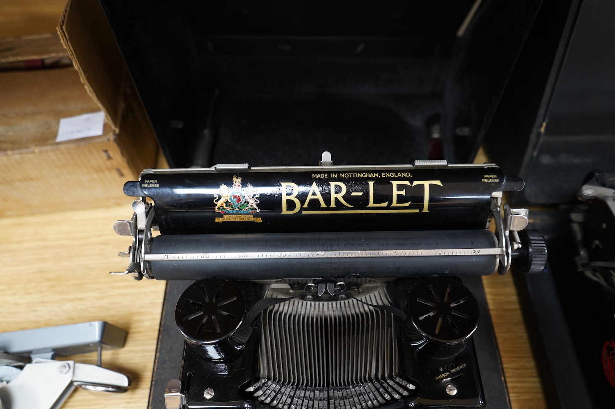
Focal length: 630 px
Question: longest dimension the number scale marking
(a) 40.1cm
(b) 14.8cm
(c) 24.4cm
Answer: (c) 24.4cm

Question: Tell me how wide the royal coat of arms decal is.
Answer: 3.1cm

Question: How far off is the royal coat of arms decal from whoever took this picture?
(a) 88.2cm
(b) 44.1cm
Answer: (b) 44.1cm

